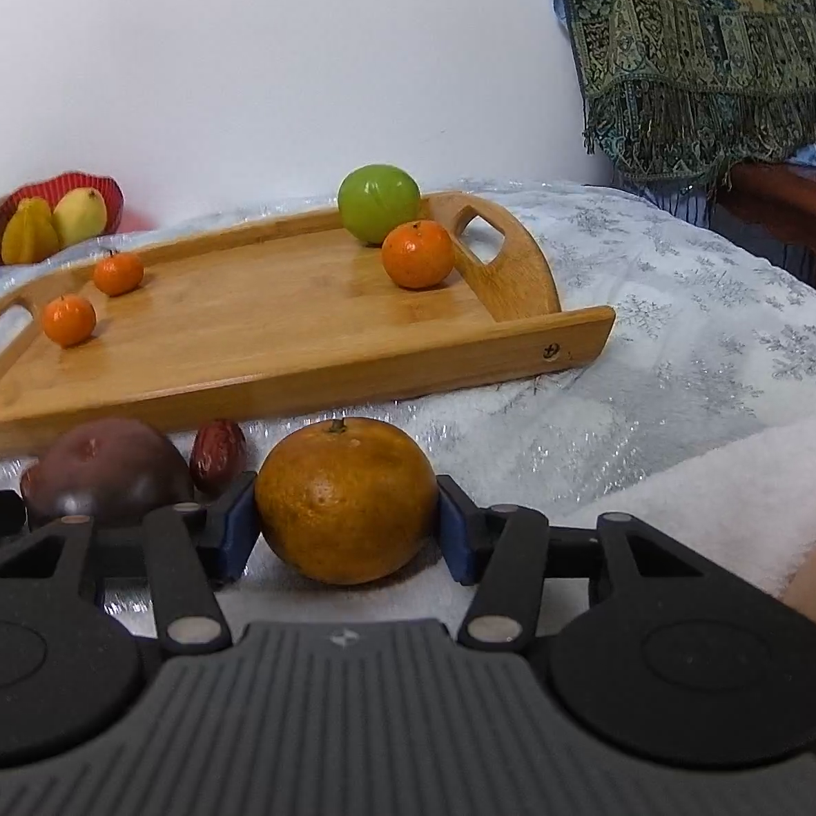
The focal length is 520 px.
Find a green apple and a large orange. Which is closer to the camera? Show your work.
Green apple: at (378, 204), depth: about 34.1 cm
Large orange: at (346, 499), depth: about 11.2 cm
Depths: 11.2 < 34.1
Closer: large orange
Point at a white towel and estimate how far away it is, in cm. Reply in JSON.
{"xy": [733, 464], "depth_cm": 12.5}
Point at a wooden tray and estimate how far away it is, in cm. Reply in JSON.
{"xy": [249, 388], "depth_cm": 20.3}
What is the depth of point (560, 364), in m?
0.211
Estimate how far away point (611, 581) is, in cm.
6.6
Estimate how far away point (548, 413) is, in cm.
19.4
